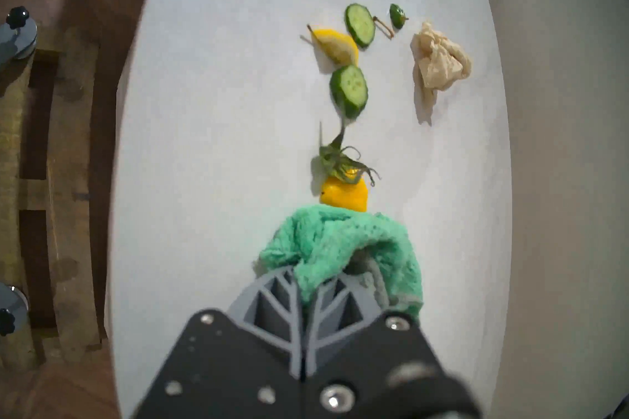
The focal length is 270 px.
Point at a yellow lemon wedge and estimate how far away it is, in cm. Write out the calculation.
Location: (336, 44)
Opposite edges: (328, 56), (337, 31)
Size in pixels = √((337 - 328)² + (56 - 31)²) = 27 px
Actual size ≈ 1.4 cm
Depth = focal length × actual size / size in pixels = 270 × 1.4 / 27 = 14.0 cm
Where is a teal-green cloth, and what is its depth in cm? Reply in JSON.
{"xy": [333, 242], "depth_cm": 9.7}
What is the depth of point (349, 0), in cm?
16.0
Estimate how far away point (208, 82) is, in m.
0.096
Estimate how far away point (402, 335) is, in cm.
6.2
